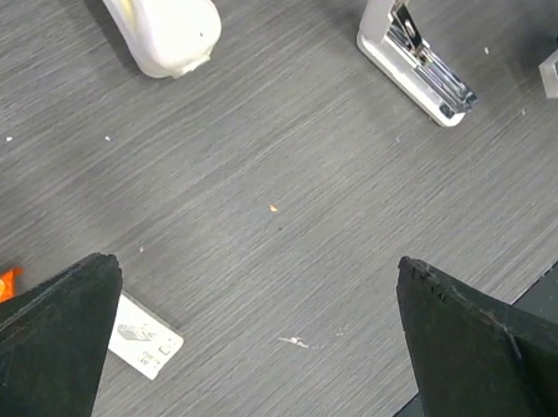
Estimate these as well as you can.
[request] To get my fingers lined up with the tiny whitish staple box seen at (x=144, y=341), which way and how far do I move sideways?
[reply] 7.1 cm left
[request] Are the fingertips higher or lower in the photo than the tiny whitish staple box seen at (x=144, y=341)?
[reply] higher
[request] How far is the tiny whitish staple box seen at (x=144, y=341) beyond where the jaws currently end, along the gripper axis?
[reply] 4.5 cm
